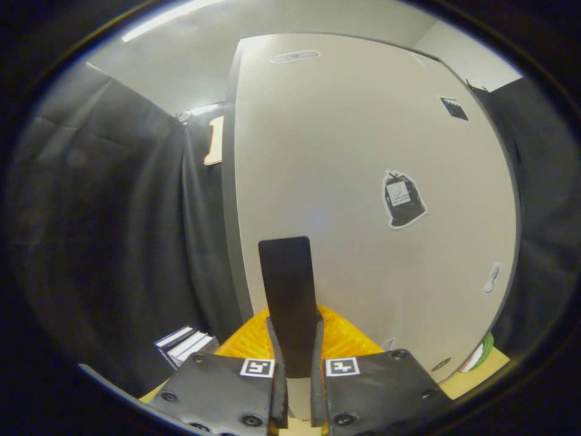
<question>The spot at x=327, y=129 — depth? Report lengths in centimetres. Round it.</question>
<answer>~15 cm.</answer>
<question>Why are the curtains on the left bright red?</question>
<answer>They aren't red; the curtains on the left are black.</answer>
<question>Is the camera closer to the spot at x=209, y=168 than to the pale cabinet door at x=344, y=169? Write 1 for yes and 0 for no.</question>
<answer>0</answer>
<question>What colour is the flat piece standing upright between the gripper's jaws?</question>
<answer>Black</answer>
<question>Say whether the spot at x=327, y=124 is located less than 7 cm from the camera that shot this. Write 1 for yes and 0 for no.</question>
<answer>0</answer>
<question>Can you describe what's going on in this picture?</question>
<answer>A wide, fisheye view looks past a dark gripper towards a large pale panel with several stickers on it. Dark curtains hang on both sides, and a bright light shines overhead. The gripper seems to be holding a flat black piece, with something orange-yellow behind it.</answer>
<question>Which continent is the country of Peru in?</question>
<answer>Peru is in South America.</answer>
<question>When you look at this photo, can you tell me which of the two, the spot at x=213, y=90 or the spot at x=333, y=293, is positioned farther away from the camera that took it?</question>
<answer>The spot at x=213, y=90.</answer>
